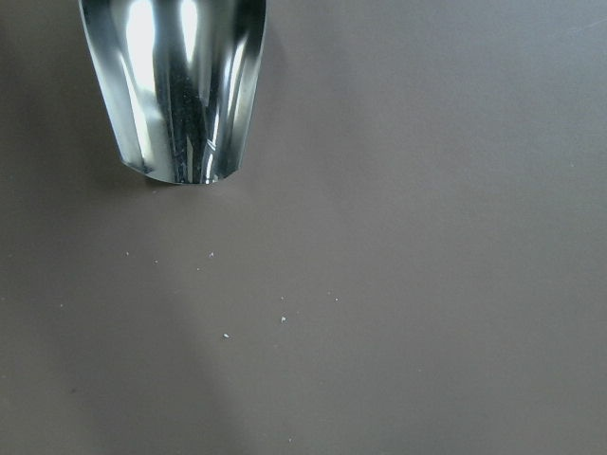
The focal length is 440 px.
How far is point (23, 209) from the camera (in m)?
0.271
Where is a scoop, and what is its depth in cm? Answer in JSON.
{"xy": [175, 62], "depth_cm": 24.3}
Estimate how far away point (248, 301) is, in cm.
29.0
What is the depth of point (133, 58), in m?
0.239
